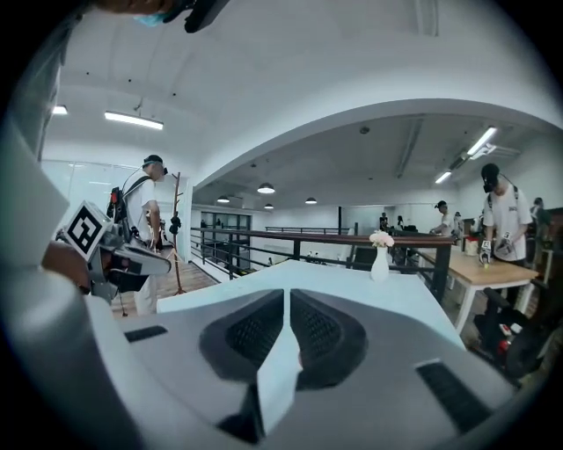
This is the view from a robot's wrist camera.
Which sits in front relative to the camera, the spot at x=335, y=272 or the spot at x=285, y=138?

the spot at x=335, y=272

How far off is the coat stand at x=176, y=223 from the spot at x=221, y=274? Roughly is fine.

about 1.4 m

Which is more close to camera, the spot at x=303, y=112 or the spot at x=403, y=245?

the spot at x=403, y=245

